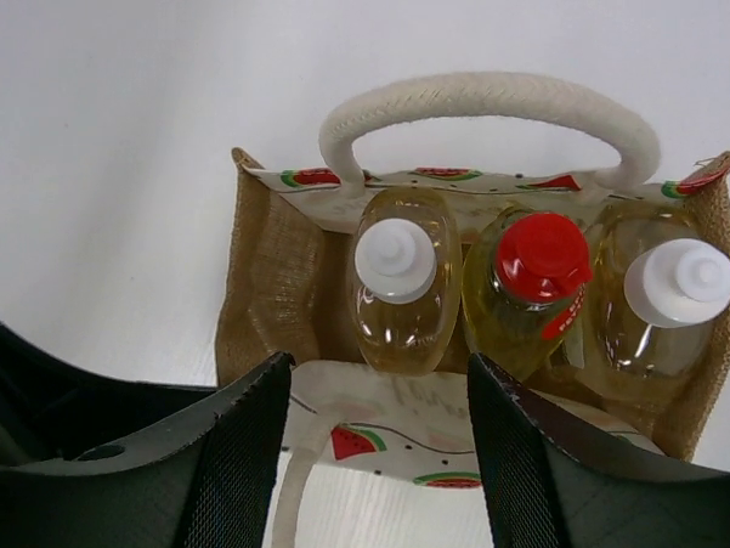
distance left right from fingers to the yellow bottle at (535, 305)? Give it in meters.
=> 0.056 meters right or so.
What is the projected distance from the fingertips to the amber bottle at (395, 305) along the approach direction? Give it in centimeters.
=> Something like 4.2 centimeters.
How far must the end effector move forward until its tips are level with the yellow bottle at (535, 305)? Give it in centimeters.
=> About 2.6 centimeters.
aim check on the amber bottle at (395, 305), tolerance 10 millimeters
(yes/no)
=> No
